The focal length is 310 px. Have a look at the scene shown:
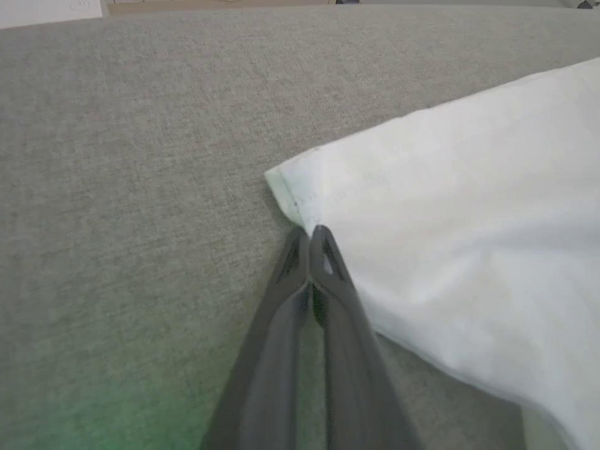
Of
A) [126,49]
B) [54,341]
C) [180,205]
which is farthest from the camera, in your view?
[126,49]

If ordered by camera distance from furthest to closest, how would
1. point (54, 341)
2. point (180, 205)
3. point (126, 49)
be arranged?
point (126, 49) → point (180, 205) → point (54, 341)

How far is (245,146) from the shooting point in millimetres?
110

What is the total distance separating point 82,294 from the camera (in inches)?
3.16

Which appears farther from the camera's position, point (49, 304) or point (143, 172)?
point (143, 172)

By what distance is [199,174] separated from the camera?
0.334 ft

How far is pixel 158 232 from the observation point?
9.1 cm

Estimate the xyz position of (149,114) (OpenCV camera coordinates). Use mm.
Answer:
(-54, -40, 109)

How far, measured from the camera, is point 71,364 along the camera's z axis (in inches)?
2.89

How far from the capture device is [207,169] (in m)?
0.103

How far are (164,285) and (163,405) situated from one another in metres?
0.029

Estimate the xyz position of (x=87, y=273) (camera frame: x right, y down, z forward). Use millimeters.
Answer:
(-58, 13, 83)

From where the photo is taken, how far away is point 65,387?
0.071 meters

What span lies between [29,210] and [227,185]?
5.7 cm

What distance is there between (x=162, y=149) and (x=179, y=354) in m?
0.065

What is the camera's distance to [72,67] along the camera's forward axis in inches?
4.47

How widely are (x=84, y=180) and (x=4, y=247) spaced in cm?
2.7

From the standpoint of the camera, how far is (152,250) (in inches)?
3.50

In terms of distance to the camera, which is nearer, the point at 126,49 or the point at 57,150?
the point at 57,150

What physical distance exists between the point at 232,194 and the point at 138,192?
0.029 m

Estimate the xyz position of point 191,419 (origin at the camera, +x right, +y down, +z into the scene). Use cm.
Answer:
(-2.6, 4.7, 7.4)

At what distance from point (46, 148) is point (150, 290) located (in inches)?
2.37

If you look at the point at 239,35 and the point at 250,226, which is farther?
the point at 239,35
